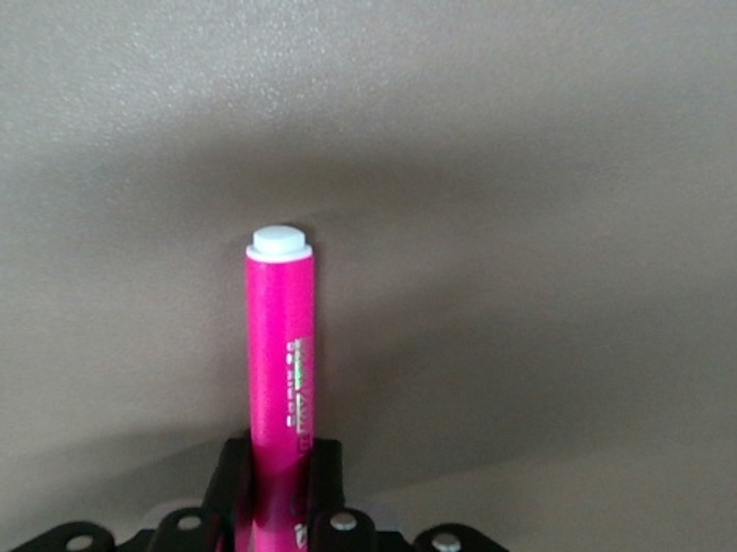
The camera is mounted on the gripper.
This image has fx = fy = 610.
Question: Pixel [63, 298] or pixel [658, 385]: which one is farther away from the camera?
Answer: Pixel [658, 385]

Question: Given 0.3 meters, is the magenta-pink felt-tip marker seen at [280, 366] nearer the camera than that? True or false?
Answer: True

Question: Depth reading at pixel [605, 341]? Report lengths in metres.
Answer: 0.160 meters

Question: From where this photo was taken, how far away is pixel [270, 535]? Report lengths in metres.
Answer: 0.155 meters

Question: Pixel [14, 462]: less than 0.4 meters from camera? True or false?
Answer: True

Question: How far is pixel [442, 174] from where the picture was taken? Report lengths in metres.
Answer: 0.142 meters

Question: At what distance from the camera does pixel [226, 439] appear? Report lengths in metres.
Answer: 0.158 meters

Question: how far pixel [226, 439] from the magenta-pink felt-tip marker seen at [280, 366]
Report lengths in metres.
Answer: 0.033 meters

